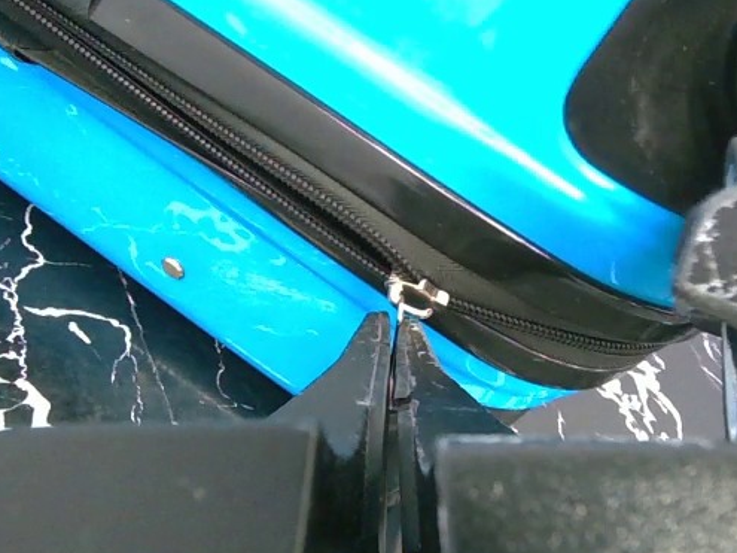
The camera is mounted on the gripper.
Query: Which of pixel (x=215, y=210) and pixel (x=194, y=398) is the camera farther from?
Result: pixel (x=194, y=398)
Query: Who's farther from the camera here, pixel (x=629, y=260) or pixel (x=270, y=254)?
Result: pixel (x=270, y=254)
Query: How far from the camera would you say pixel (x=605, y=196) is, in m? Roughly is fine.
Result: ~0.12 m
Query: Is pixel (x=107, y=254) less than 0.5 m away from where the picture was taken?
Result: yep
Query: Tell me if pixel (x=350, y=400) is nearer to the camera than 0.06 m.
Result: nope
